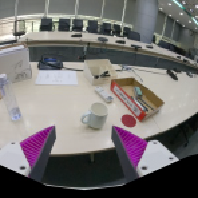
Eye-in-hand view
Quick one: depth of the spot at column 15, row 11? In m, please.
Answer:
The camera is 2.79 metres from the spot at column 15, row 11.
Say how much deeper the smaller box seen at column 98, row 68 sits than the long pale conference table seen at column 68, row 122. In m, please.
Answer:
Estimated 0.34 metres.
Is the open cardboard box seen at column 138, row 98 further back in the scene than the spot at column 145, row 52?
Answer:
no
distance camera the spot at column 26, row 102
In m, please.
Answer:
Close to 0.55 metres.
